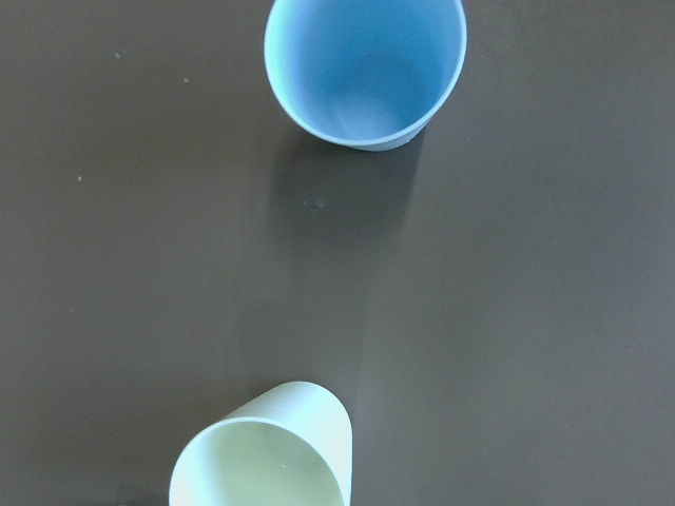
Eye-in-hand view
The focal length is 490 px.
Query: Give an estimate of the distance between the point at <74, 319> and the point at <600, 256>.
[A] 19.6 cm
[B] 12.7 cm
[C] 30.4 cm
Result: C
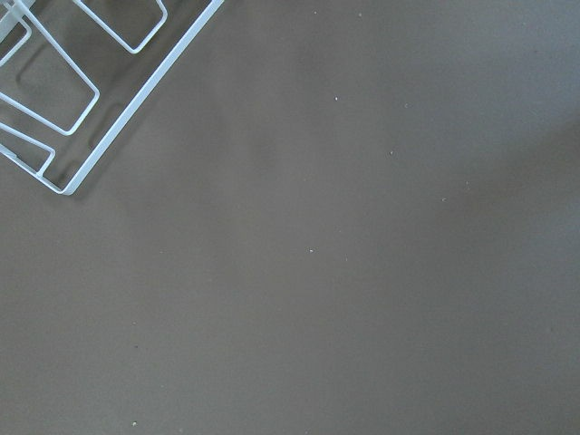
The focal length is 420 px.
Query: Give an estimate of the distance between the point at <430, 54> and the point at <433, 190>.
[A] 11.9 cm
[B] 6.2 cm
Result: A
